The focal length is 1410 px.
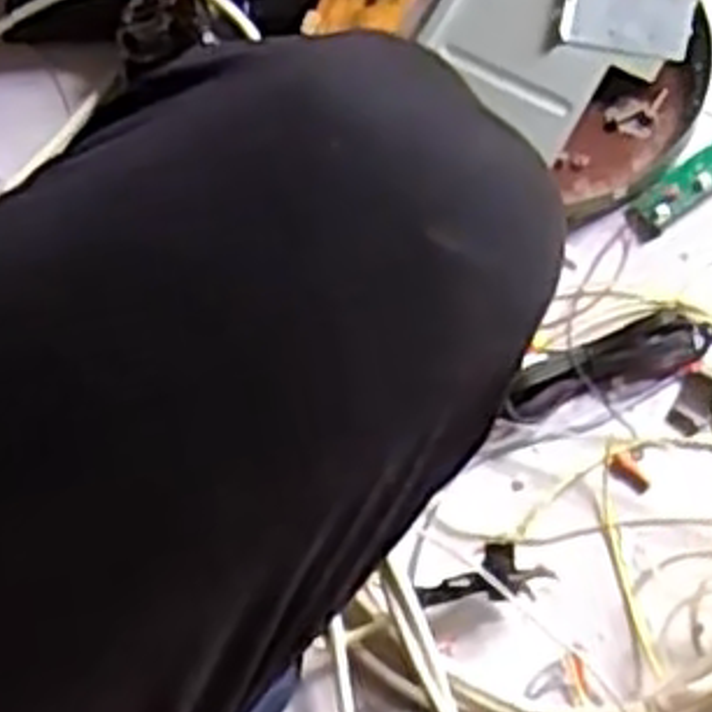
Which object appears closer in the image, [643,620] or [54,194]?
[54,194]

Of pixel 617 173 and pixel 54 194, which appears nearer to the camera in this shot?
pixel 54 194

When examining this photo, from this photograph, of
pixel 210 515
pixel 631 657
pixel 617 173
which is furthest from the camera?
pixel 617 173

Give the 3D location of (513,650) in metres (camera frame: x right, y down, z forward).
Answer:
(0.080, 0.148, 0.725)

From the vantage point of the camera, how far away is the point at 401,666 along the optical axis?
0.728m

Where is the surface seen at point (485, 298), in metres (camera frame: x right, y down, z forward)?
(0.033, -0.015, 0.363)

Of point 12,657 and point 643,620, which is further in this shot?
point 643,620

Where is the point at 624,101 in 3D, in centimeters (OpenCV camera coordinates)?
(15.8, -14.9, 81.2)

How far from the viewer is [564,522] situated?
2.463 ft

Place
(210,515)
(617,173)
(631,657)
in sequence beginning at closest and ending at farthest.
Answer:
(210,515) < (631,657) < (617,173)

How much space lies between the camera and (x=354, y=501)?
37.1 centimetres

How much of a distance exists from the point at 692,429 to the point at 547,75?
0.223 meters

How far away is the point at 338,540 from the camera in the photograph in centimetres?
37.7

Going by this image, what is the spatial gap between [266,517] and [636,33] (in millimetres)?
538

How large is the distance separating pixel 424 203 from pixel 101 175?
87 millimetres

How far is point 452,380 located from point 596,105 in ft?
1.584

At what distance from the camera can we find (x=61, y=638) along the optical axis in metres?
0.366

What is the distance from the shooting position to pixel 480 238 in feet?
1.177

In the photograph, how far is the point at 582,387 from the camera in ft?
2.496

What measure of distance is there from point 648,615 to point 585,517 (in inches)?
2.32

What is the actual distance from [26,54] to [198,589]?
572 millimetres

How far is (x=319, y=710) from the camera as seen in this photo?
0.729 metres

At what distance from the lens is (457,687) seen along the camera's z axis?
71.9cm
